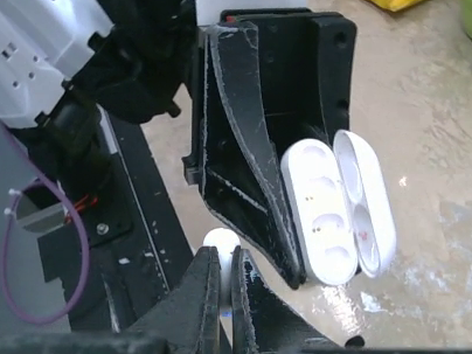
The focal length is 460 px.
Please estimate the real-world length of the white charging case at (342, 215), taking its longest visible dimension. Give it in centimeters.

6.0cm

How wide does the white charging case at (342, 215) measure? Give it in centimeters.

4.1cm

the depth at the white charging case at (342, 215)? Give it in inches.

8.2in

